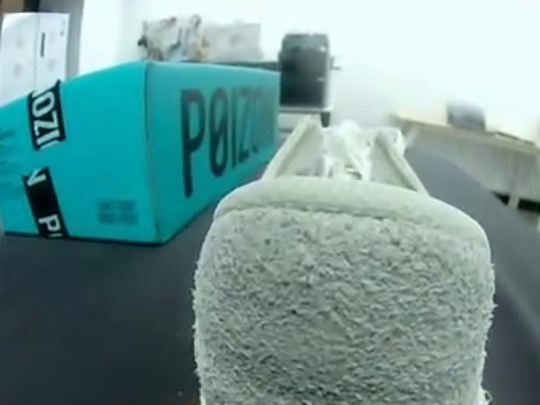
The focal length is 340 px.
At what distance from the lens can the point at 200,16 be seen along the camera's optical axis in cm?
297.6

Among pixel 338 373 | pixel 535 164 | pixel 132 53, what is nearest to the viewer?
pixel 338 373

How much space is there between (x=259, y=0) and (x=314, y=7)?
51.0 cm

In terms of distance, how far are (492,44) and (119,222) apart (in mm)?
3305

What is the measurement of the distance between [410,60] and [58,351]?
3104 millimetres

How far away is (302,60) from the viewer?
2.487m

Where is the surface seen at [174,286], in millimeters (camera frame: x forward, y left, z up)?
(227, 69, -56)

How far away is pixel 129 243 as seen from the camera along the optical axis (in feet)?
0.977

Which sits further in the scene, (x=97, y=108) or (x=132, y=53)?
(x=132, y=53)

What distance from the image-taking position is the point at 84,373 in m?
0.149

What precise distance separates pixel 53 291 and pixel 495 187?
350.7 centimetres

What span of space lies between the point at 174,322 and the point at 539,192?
3709mm

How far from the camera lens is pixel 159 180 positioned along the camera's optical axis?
283 millimetres

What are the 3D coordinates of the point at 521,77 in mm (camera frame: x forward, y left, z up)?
(2386, -2186, 1331)

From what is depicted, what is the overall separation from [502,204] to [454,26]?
2.867 meters

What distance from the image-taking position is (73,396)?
13.4cm

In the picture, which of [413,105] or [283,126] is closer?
[413,105]

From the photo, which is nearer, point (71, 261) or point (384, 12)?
point (71, 261)

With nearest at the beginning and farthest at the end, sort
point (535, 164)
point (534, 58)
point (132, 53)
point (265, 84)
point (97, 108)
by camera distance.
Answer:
point (97, 108) < point (265, 84) < point (534, 58) < point (535, 164) < point (132, 53)

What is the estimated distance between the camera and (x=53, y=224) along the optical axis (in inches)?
12.51

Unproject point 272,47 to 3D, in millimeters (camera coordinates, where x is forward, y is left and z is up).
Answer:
(2890, 43, 1427)

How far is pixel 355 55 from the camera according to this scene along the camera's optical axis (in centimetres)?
273.9

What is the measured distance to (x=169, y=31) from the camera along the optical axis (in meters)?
3.082
